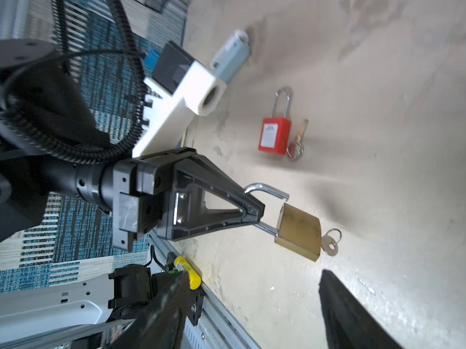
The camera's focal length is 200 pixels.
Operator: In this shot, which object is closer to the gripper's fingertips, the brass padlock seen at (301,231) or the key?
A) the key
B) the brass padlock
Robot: B)
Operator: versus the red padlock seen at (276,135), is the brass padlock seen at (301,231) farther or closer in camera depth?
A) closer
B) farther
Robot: A)
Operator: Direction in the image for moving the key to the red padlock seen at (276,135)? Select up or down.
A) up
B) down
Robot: A)
